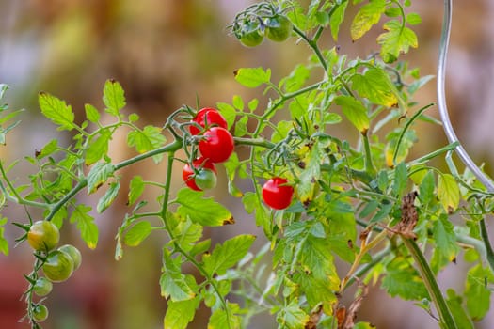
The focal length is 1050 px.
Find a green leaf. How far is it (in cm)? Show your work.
Pixel: (201, 209)
Endpoints: (177, 197), (233, 222)
Size in the image = sqrt((233 - 177)^2 + (222 - 197)^2) = 61 px
True size ≈ 4.5 cm
Depth = focal length * true size / size in the image = 1050 * 4.5 / 61 = 77.5 cm
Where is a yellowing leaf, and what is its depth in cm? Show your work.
Pixel: (448, 192)
Endpoints: (444, 174), (452, 211)
Size in the image = sqrt((452 - 444)^2 + (211 - 174)^2) = 38 px
True size ≈ 2.8 cm
Depth = focal length * true size / size in the image = 1050 * 2.8 / 38 = 77.4 cm
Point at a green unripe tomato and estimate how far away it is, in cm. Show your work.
Pixel: (43, 236)
Endpoints: (27, 239), (59, 233)
Size in the image = sqrt((59 - 27)^2 + (239 - 233)^2) = 33 px
True size ≈ 2.2 cm
Depth = focal length * true size / size in the image = 1050 * 2.2 / 33 = 70.0 cm
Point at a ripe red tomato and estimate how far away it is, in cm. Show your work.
Pixel: (207, 119)
Endpoints: (189, 126), (222, 116)
Size in the image = sqrt((222 - 189)^2 + (126 - 116)^2) = 34 px
True size ≈ 2.5 cm
Depth = focal length * true size / size in the image = 1050 * 2.5 / 34 = 77.2 cm
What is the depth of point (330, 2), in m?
0.78
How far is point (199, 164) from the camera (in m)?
0.74
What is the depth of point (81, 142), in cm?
77.3
